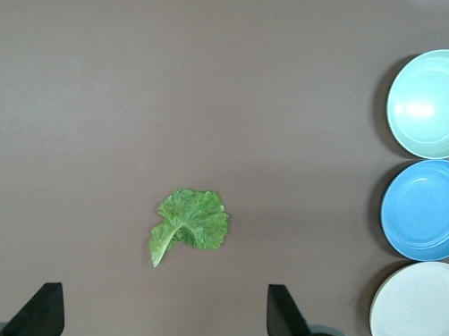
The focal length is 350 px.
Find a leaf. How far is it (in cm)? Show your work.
Location: (195, 221)
Edge pixels: (151, 232), (224, 210)
Apparent size = √((224 − 151)² + (232 − 210)²) = 76 px
Actual size ≈ 14.3 cm
Distance = focal length × actual size ÷ apparent size = 350 × 14.3 ÷ 76 = 65.9 cm
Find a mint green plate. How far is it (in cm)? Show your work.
Location: (427, 103)
Edge pixels: (428, 52), (428, 157)
Apparent size = 157 − 52 = 105 px
Actual size ≈ 19.2 cm
Distance = focal length × actual size ÷ apparent size = 350 × 19.2 ÷ 105 = 64.0 cm
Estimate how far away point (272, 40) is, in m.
0.629
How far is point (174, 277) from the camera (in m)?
0.671
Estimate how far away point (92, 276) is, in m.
0.663
